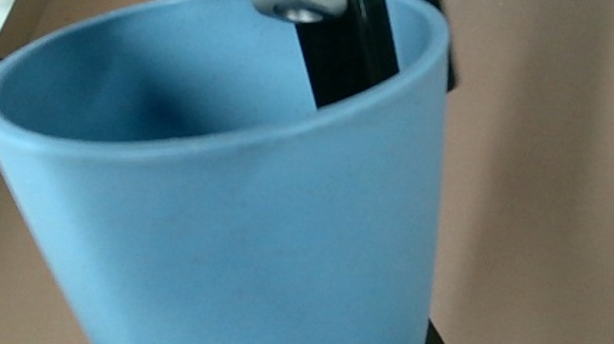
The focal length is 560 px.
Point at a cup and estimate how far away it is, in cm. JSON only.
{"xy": [234, 235], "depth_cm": 8.3}
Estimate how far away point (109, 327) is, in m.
0.098
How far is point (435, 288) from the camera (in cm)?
41.2
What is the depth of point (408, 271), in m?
0.105
